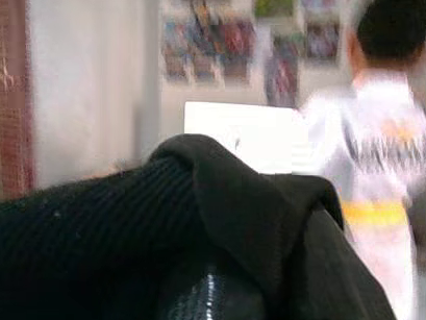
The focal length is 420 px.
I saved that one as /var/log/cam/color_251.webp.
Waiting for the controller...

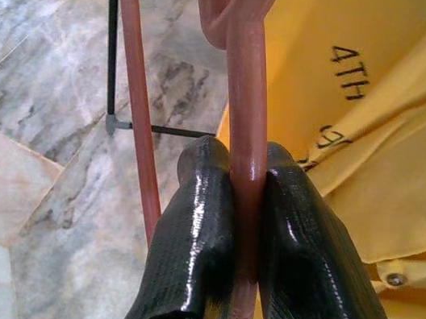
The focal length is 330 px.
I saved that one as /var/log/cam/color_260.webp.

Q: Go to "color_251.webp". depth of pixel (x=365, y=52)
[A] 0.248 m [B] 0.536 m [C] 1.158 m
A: [C]
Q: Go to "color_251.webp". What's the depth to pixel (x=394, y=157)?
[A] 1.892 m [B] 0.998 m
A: [B]
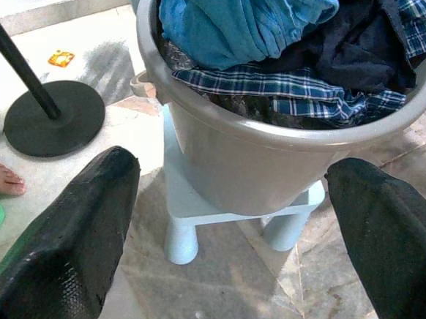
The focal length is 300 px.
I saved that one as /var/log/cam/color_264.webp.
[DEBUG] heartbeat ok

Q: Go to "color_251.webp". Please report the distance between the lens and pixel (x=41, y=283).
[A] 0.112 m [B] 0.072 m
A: [B]
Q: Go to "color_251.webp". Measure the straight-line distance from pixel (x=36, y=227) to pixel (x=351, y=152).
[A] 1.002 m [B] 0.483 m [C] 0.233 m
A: [A]
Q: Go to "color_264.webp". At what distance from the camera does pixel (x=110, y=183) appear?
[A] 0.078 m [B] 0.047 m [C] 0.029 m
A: [A]
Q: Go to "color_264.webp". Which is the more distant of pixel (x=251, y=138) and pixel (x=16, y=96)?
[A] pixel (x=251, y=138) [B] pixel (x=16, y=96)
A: [B]
